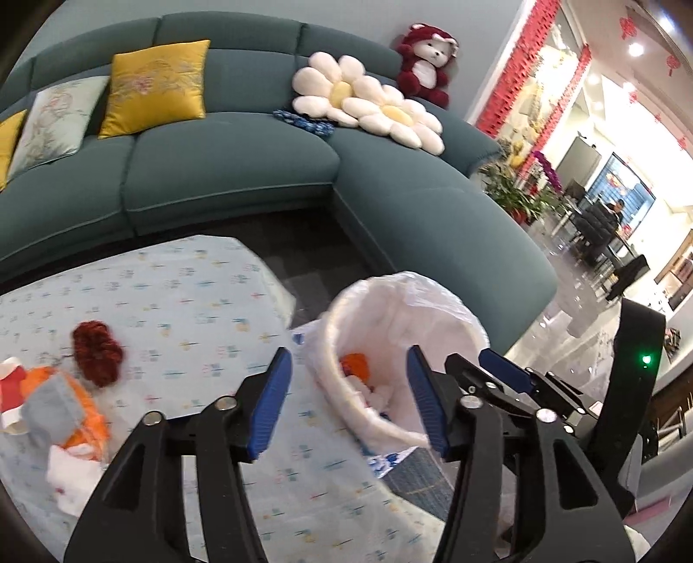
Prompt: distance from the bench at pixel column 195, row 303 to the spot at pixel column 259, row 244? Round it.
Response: approximately 0.73 m

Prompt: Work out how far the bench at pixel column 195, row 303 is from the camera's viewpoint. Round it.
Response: approximately 0.30 m

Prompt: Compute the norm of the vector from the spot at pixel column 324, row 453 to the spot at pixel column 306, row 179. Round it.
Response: approximately 0.77 m

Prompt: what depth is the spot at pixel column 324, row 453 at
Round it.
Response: approximately 0.23 m

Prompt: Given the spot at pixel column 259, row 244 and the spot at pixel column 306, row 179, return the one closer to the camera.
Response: the spot at pixel column 306, row 179

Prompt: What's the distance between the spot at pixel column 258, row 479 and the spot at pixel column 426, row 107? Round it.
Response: approximately 1.75 m

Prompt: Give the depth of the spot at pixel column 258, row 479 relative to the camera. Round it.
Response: approximately 0.20 m

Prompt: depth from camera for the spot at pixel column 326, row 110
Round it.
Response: approximately 1.05 m

